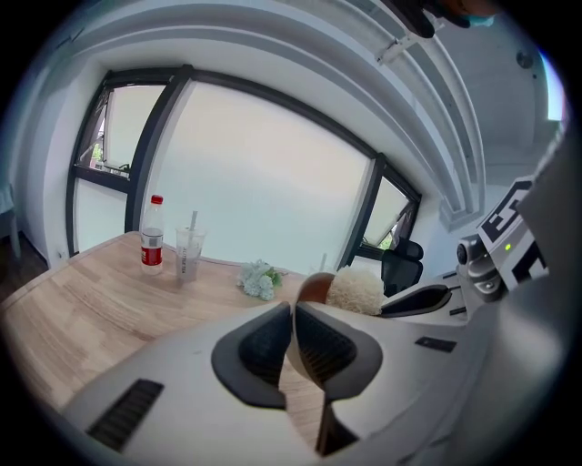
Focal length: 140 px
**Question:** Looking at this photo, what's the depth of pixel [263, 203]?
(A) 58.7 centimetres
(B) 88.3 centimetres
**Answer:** (B)

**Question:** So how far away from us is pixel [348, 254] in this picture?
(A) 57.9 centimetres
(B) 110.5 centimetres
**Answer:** (B)

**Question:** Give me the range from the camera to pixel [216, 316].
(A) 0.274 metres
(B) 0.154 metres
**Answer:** (A)

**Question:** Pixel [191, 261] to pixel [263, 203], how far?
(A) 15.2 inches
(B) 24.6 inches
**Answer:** (B)

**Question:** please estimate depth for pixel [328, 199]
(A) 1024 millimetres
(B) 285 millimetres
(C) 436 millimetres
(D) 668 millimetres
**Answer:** (A)

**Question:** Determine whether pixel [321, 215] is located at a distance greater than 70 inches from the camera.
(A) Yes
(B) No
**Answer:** (B)

